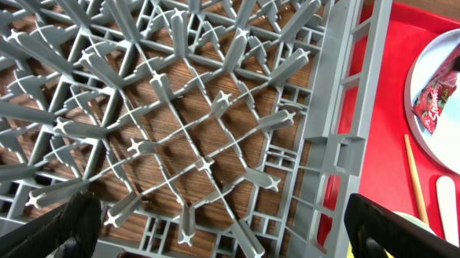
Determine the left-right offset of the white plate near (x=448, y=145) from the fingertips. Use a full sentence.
Taken left-right from the claw, the white plate near (x=448, y=145) is located 10.8 inches to the right.
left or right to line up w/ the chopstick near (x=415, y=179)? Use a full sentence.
Relative to the gripper, the chopstick near (x=415, y=179) is on the right.
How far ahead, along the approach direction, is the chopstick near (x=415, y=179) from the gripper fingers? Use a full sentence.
Depth-wise, along the approach, the chopstick near (x=415, y=179) lies in front of the fingers by 6.4 inches.
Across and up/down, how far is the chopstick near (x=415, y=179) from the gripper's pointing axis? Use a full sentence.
To line the gripper up with the chopstick near (x=415, y=179) in its own frame, it should move 8.9 inches to the right and 4.8 inches down.
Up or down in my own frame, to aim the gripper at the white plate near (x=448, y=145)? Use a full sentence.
In the gripper frame, pointing straight at the white plate near (x=448, y=145) requires the gripper to move down.
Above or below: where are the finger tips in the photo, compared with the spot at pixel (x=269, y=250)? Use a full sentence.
The finger tips appear above the spot at pixel (x=269, y=250) in the photo.
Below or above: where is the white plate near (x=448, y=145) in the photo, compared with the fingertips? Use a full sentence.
In the photo, the white plate near (x=448, y=145) is above the fingertips.
